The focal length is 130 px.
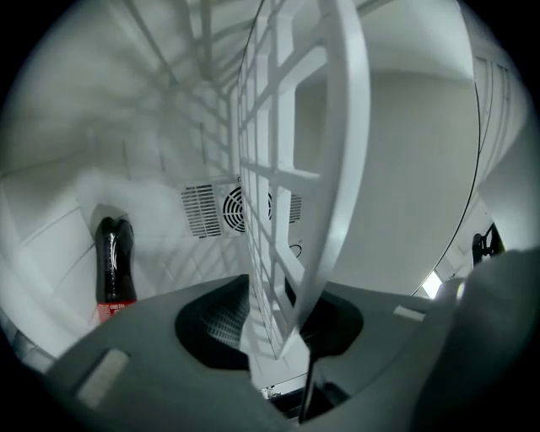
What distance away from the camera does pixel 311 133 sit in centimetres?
17.8

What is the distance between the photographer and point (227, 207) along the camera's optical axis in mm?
192

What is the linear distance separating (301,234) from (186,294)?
0.782 feet

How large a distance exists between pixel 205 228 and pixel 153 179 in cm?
10.8

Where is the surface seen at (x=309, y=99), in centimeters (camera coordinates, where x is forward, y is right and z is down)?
(14.0, 5.6, -16.0)

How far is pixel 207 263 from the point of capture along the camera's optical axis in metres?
0.223

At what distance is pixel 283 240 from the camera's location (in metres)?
0.084

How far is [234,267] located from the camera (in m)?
0.246

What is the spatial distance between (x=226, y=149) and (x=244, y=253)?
7.30 inches

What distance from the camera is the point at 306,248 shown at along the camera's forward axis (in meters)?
0.289

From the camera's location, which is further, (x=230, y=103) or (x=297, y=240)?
(x=297, y=240)

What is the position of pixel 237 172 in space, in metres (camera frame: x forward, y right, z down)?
(0.175, -0.046, -0.058)

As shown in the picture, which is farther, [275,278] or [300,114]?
[300,114]

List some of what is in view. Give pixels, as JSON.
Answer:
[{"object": "dark cola bottle", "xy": [114, 262]}, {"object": "shelf", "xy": [287, 170]}]

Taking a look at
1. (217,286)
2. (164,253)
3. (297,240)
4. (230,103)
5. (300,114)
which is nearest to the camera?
(217,286)

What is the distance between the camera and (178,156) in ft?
0.458

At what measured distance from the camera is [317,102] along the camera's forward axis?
142mm

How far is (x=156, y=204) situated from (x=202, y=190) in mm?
76
